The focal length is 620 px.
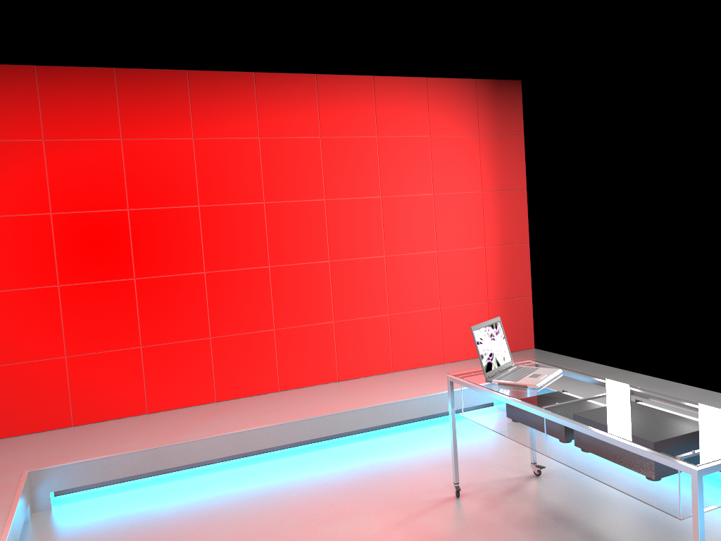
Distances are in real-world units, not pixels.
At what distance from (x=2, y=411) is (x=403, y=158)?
11.7ft

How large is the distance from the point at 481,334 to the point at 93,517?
7.81 feet

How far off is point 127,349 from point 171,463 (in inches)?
40.4

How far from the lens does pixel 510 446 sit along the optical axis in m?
4.12

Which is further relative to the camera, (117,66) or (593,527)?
(117,66)

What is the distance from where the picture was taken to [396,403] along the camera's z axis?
4.48m

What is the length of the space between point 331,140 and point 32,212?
225 cm

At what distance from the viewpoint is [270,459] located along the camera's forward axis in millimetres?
4192

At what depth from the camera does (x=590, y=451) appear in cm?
265

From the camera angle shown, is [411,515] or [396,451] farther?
[396,451]

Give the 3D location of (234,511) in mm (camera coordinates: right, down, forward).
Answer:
(-698, 1328, 3450)

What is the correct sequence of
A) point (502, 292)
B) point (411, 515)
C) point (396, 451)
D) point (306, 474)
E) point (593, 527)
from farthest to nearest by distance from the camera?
point (502, 292), point (396, 451), point (306, 474), point (411, 515), point (593, 527)

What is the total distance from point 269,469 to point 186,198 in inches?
80.4

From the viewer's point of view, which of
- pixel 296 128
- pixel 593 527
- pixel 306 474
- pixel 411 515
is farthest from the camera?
pixel 296 128

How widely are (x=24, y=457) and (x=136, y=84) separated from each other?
2602 mm

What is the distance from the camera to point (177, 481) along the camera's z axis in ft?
12.9

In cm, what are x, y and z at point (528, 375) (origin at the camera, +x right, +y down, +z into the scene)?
(85, 53, 314)

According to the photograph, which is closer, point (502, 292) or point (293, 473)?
point (293, 473)

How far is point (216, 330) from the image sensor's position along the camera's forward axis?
15.6 ft

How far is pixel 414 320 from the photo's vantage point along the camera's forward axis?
5.41 m

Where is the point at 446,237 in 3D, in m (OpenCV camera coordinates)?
(0.75, -0.29, 5.50)

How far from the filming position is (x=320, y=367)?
5.10 metres

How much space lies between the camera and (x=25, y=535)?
3.33 metres
